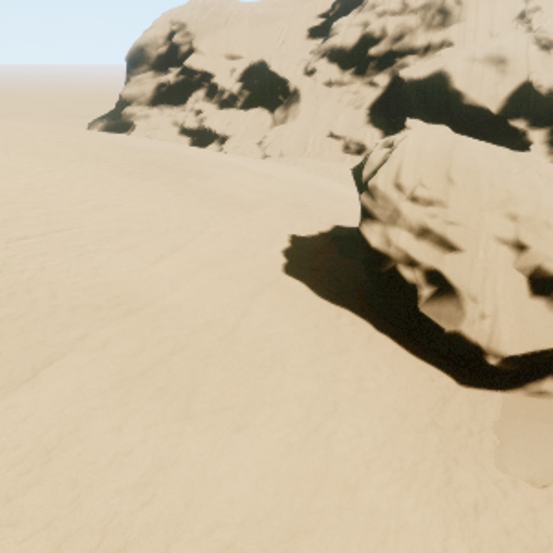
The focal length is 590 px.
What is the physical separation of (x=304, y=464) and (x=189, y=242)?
25.9ft

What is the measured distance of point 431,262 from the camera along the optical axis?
11998 mm

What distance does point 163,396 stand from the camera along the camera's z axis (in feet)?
29.3

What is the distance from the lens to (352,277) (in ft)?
51.3

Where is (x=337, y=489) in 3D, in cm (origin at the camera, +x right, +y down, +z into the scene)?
(88, 290, 803)

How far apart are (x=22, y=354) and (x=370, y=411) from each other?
213 inches

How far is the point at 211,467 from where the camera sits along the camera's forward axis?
7.87 metres

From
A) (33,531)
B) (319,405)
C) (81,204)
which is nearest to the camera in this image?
(33,531)

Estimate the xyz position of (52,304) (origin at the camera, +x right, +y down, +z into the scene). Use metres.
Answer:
(-3.71, 0.46, 10.59)

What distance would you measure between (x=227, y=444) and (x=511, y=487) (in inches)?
173

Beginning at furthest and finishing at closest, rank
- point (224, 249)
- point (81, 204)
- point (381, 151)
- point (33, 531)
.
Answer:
point (81, 204), point (224, 249), point (381, 151), point (33, 531)

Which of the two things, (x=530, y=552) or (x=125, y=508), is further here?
(x=530, y=552)

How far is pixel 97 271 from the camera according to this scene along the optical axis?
39.5 feet

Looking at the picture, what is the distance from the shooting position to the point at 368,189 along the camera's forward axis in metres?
12.9

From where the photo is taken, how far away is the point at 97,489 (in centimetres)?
731

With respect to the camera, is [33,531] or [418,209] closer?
[33,531]

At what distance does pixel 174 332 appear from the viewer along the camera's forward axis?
419 inches

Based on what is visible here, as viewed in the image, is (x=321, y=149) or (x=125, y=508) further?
(x=321, y=149)

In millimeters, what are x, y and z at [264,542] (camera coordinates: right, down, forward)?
(-93, 3084, 6984)

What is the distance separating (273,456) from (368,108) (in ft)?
149

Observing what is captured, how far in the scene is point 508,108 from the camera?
3788 centimetres

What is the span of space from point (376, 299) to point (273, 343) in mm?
3218

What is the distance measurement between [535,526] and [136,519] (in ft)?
17.9
